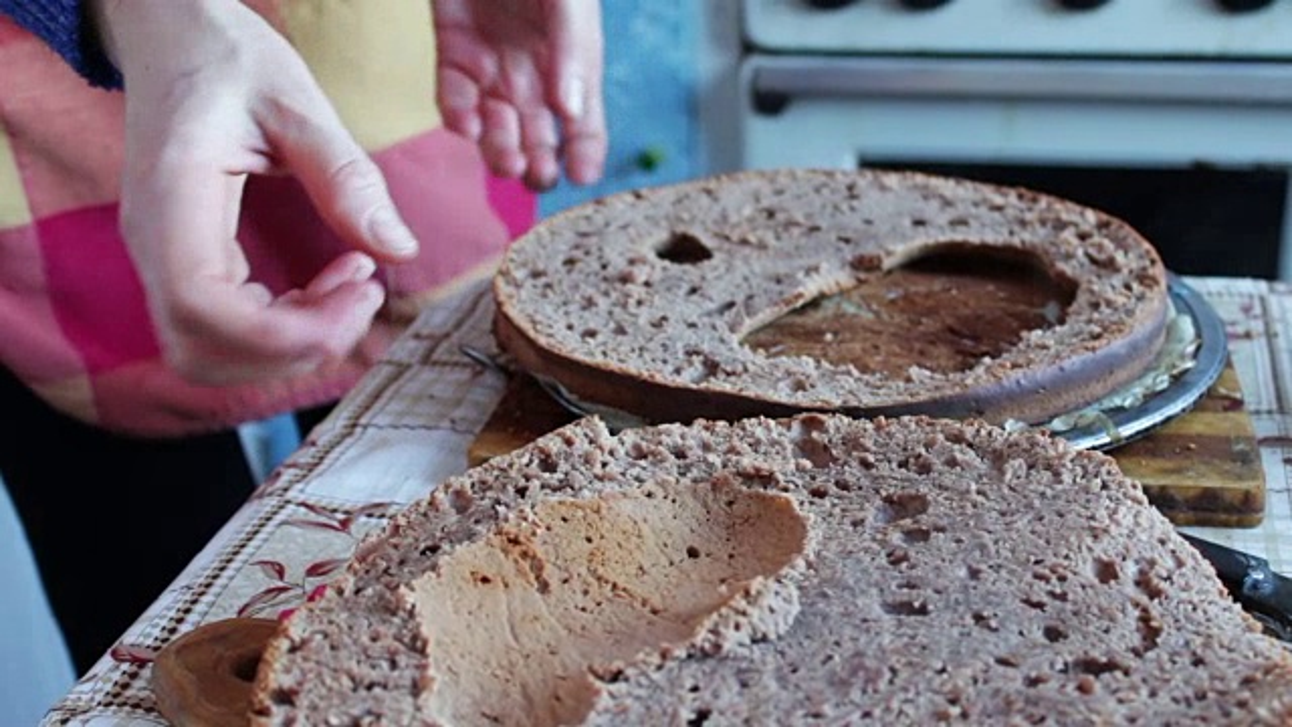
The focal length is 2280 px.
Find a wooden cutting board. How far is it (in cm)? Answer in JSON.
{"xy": [953, 338], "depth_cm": 83.2}
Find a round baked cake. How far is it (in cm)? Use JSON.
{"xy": [802, 249], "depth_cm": 90.1}
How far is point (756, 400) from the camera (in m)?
0.772
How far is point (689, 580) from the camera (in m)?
0.674
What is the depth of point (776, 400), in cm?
77.0
